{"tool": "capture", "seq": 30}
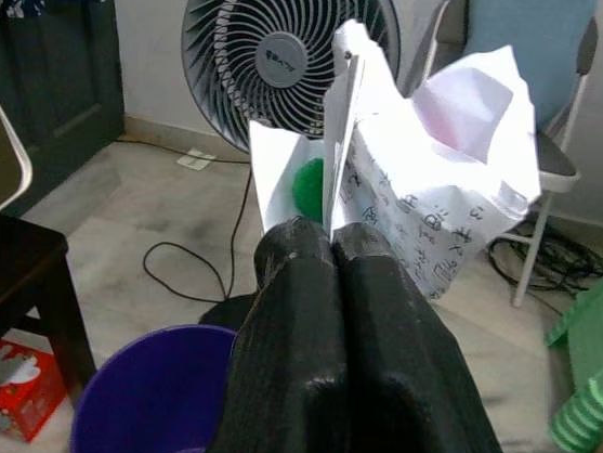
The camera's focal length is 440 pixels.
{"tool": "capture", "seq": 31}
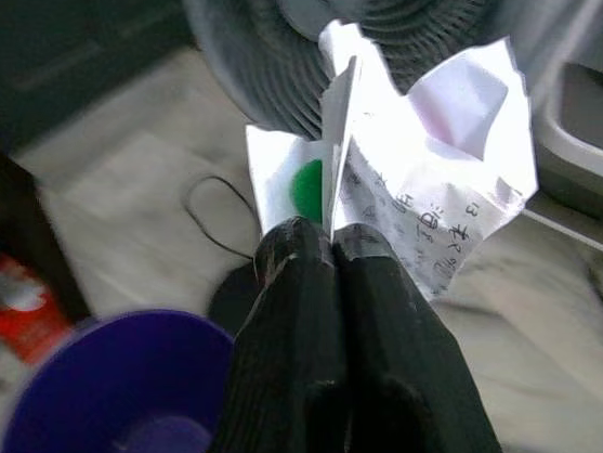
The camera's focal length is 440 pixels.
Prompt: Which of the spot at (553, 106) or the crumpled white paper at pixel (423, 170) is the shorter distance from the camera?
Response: crumpled white paper at pixel (423, 170)

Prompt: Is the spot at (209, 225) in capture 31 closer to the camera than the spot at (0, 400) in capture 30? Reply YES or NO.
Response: NO

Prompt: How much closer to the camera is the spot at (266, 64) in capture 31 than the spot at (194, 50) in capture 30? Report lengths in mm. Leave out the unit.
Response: 152

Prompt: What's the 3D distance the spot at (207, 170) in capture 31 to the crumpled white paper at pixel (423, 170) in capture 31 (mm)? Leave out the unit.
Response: 1003

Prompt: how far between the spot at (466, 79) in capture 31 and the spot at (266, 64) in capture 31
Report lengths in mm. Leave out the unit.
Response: 276

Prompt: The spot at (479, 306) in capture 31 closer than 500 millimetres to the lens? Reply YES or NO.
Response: NO

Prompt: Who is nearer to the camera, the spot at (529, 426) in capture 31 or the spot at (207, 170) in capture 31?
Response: spot at (529, 426) in capture 31

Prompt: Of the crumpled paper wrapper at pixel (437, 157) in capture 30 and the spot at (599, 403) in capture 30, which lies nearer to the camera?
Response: crumpled paper wrapper at pixel (437, 157) in capture 30

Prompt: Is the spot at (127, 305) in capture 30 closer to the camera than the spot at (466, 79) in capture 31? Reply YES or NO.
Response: NO

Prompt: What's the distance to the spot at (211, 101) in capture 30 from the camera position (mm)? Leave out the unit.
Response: 548

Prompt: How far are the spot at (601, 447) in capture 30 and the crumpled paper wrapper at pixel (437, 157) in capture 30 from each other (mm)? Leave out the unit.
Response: 1012

